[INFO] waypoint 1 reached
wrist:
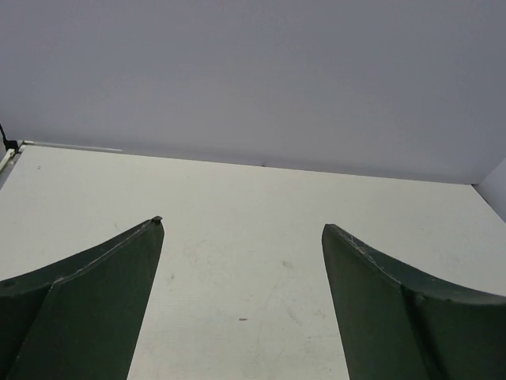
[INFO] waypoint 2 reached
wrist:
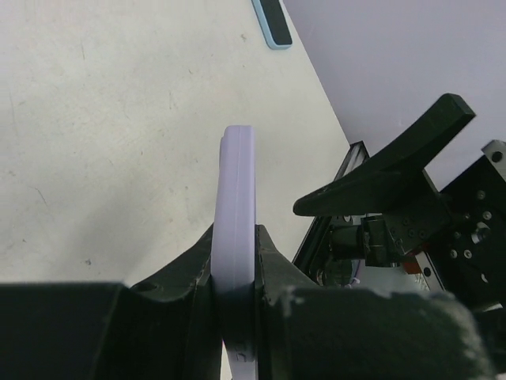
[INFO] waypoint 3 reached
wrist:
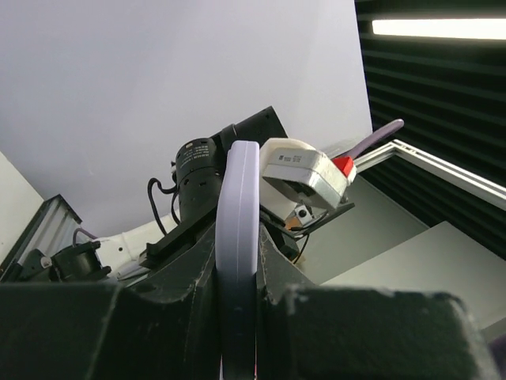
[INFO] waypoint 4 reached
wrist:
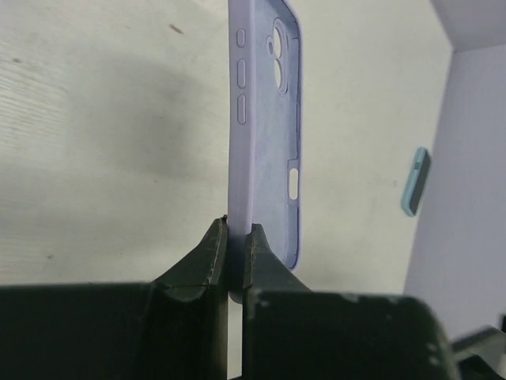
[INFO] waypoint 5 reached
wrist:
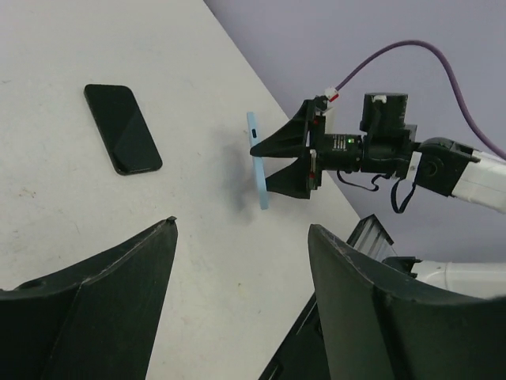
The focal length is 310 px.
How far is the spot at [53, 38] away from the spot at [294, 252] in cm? Close to 50.5 centimeters.
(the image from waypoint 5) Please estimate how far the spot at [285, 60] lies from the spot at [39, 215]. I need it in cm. 64.1 centimeters
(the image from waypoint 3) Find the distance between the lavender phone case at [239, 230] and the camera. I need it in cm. 9.0 centimeters or so.
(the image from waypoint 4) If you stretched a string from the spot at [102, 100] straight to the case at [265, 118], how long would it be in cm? That's roughly 14.4 centimeters.
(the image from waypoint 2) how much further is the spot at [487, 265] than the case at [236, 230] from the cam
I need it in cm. Something like 8.7 centimeters.
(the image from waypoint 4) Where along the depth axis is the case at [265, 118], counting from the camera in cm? It's about 15.9 centimeters away.
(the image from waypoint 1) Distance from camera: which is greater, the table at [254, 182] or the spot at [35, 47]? The farther one is the table at [254, 182].
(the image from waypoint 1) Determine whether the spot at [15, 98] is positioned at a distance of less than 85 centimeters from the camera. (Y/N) Y
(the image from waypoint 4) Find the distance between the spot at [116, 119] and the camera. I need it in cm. About 24.2 centimeters.
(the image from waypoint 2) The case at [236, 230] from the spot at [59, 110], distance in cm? Close to 25.9 centimeters.
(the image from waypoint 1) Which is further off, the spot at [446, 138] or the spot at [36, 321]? The spot at [446, 138], it's more distant.
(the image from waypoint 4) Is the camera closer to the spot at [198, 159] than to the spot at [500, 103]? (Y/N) Y
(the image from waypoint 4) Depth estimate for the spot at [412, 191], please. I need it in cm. Approximately 67.3 centimeters.
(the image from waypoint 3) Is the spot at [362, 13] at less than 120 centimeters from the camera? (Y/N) N
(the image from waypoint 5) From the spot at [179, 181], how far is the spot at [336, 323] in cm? They're about 40.0 centimeters apart.
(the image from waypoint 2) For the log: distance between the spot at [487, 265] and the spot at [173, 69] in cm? They're about 35.9 centimeters apart.
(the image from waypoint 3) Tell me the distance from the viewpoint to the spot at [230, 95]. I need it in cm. Close to 80.7 centimeters.
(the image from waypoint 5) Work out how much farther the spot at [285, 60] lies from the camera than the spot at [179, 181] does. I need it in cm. 29.2 centimeters, approximately.
